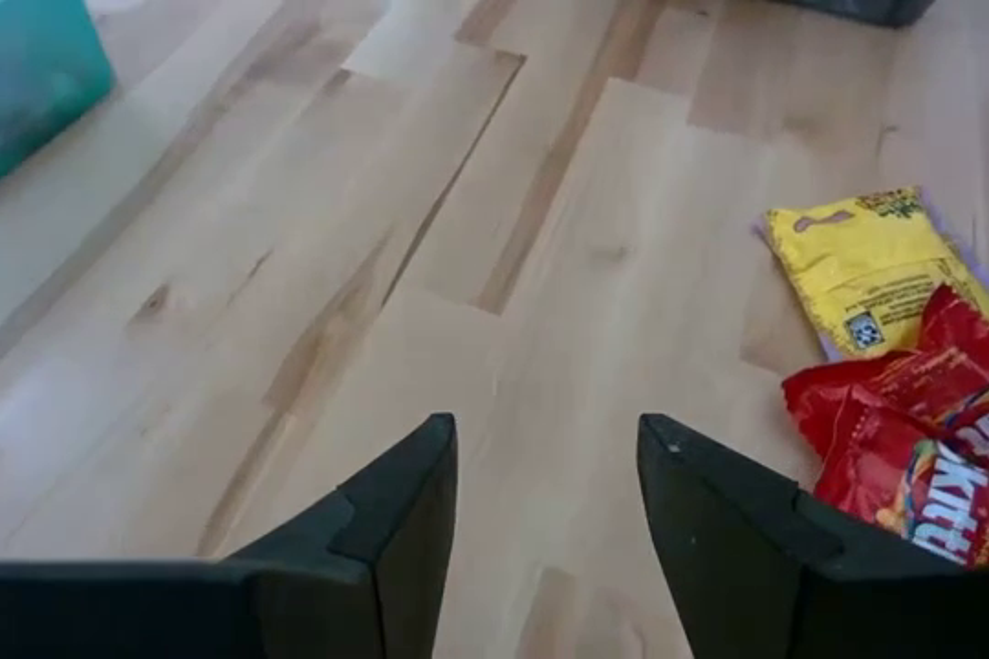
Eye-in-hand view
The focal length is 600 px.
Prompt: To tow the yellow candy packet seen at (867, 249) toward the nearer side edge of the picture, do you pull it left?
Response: No.

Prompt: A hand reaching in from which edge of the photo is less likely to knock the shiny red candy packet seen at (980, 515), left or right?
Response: Left.

